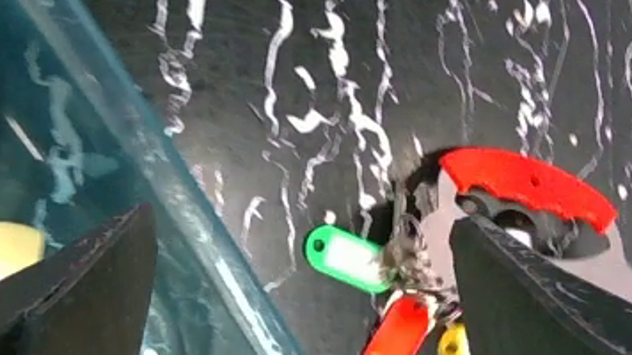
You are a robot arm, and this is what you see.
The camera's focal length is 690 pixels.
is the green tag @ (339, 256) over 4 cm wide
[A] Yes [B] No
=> B
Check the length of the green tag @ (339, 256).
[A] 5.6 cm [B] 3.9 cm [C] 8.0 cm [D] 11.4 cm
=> B
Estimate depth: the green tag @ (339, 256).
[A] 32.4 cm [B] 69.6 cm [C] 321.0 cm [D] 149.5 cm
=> A
